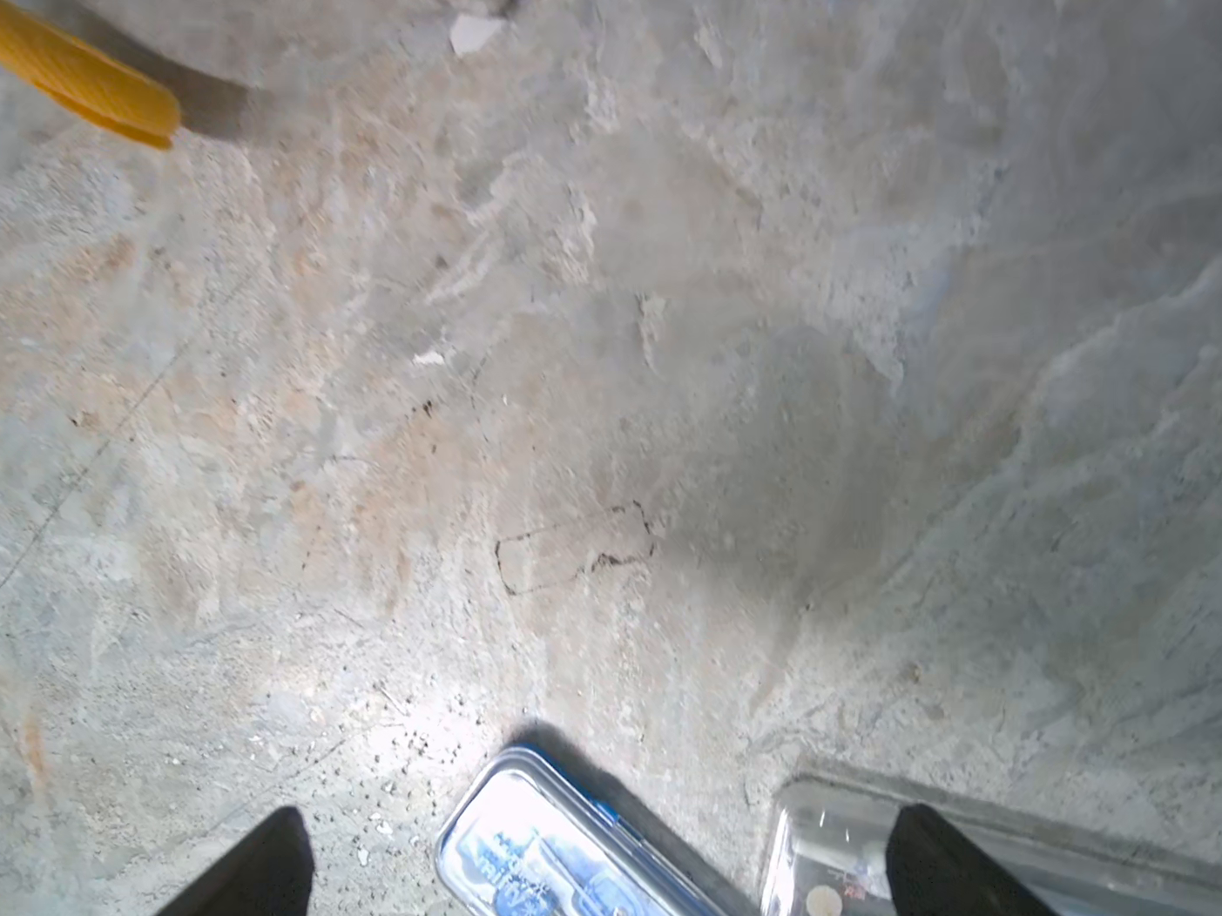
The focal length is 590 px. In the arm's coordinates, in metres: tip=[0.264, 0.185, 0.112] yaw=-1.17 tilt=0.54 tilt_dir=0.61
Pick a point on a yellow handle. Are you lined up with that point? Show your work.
Yellow handle: at (77, 76)
Spot straight below the gripper: (631, 687)
Error right in the image ≈ -0.182 m
Error up in the image ≈ 0.189 m
Image right, in the arm's axes = (cos(yaw), sin(yaw)) = (cos(-1.17), sin(-1.17)) = (0.390, -0.921)
Image up, in the arm's axes = (-sin(yaw), cos(yaw)) = (0.921, 0.390)
Move = error right · image right + error up · image up = -0.182 · (0.390, -0.921) + 0.189 · (0.921, 0.390) = (0.103, 0.241) m
Target = tip + move = (0.264, 0.185) + (0.103, 0.241) = (0.367, 0.426) m
Distance to move = √(0.103² + 0.241²) = 0.262 m
Lined up (within 0.02 m)? 0.262 ≥ 0.02, so no
